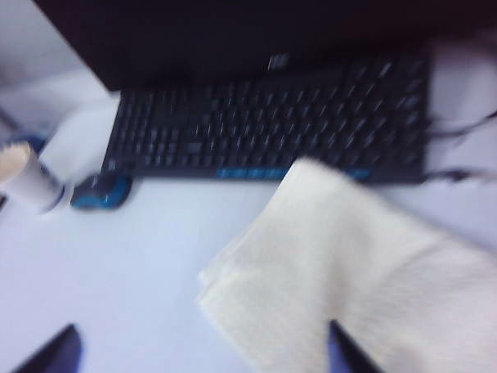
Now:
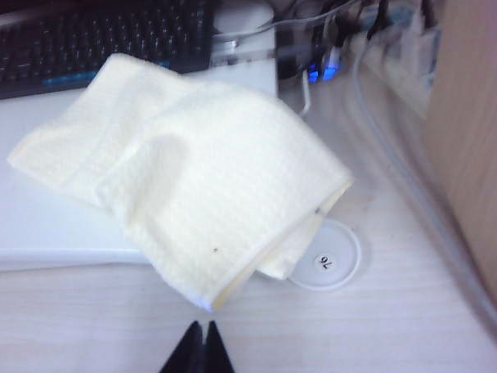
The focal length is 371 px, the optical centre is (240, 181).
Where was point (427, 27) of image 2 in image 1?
out of view
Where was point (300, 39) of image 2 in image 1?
out of view
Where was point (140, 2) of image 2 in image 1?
[325, 72]
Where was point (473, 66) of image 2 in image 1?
out of view
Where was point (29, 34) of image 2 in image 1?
[198, 103]
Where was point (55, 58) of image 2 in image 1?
[228, 142]
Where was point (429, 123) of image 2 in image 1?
out of view
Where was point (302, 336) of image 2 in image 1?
out of view
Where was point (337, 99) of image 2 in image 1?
out of view
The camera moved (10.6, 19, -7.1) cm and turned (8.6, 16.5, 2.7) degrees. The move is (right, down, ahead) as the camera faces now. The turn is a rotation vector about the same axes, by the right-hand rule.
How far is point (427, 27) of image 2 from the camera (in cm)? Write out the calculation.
Same point in image 1: out of view, so can't triangulate
Depth ≈ 38.9 cm
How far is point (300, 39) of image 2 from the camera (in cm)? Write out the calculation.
Same point in image 1: out of view, so can't triangulate
Depth ≈ 50.1 cm
